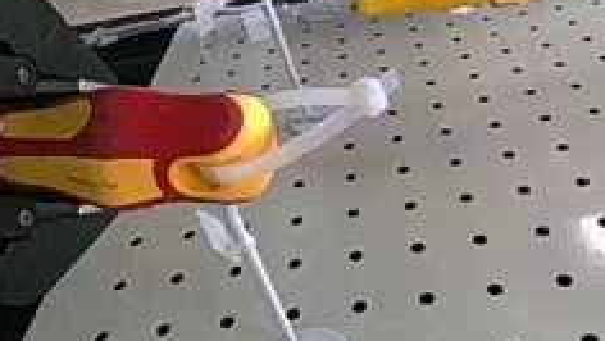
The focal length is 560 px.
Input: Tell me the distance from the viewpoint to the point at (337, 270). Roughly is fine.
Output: 26 cm
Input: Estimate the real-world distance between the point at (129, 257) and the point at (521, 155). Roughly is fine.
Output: 21 cm
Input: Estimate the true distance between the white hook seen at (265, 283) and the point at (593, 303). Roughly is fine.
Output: 13 cm
